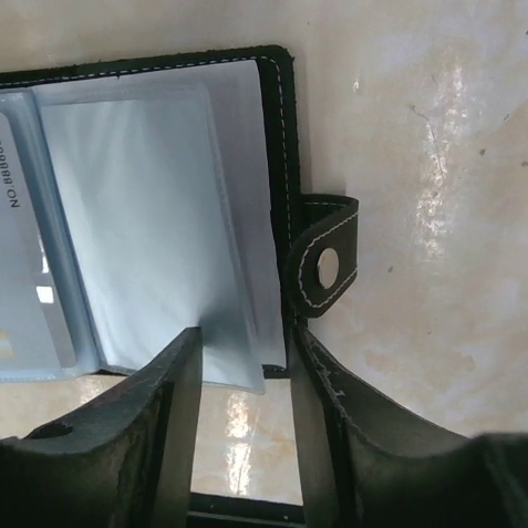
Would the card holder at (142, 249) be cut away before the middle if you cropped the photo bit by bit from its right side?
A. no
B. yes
A.
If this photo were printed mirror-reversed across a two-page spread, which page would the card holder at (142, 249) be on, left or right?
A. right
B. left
A.
